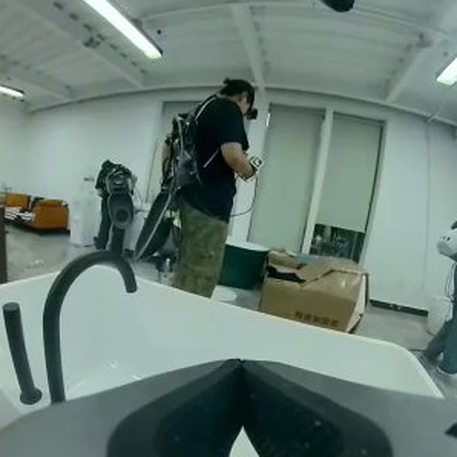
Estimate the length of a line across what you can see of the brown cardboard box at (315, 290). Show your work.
Actual span ≈ 83.7 cm
Edge pixels: (262, 281), (365, 299)
Apparent span = √((365 − 262)² + (299 − 281)²) = 105 px
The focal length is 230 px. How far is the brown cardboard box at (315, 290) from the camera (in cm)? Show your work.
Depth = focal length × actual span / apparent span = 230 × 83.7 / 105 = 183.3 cm
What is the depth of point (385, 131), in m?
2.776
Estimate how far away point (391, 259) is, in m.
2.958
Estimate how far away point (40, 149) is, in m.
4.138
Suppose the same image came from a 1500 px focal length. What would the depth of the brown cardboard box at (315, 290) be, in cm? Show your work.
Depth = focal length × actual span / apparent span = 1500 × 83.7 / 105 = 1195.7 cm
